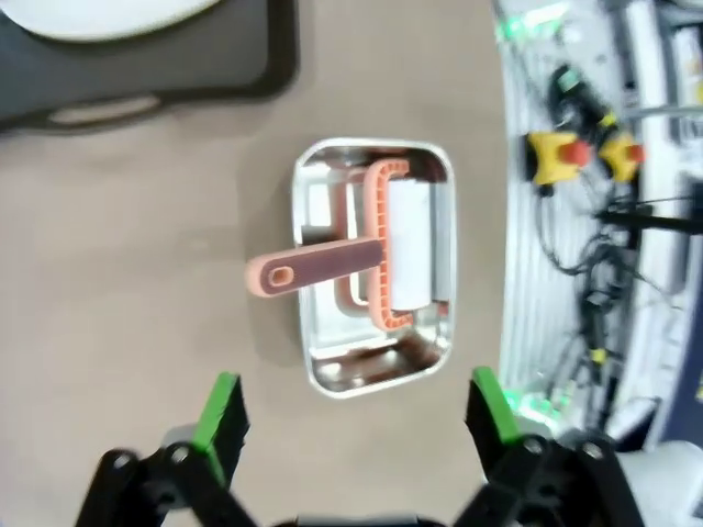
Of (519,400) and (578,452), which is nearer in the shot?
(578,452)

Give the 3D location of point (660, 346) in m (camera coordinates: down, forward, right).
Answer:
(0.210, 0.841, 0.844)

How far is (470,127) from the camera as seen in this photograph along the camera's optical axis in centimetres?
36.4

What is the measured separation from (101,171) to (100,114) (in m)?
0.043

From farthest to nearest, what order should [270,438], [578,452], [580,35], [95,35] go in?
1. [580,35]
2. [270,438]
3. [95,35]
4. [578,452]

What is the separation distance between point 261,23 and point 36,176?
0.208 meters

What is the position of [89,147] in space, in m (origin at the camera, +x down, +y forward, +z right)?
(-0.088, 0.237, -0.190)

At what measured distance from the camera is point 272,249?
1.009 feet

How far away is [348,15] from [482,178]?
0.664 ft

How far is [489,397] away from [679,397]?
0.992 meters

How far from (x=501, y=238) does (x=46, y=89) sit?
44.1 centimetres

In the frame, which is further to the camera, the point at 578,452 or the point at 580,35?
the point at 580,35

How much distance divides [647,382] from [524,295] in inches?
24.33

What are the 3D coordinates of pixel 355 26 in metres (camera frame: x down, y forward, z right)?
(-0.210, 0.302, 0.004)

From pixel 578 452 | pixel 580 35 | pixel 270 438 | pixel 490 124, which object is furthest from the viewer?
pixel 580 35

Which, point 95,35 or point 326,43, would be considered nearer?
point 95,35

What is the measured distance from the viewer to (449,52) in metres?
0.342

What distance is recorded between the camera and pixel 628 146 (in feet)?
1.996

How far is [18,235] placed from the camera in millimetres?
223

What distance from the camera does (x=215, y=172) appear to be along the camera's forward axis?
11.02 inches

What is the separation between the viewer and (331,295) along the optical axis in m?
0.331

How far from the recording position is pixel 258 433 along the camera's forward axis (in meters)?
0.327

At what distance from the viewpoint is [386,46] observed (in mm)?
316
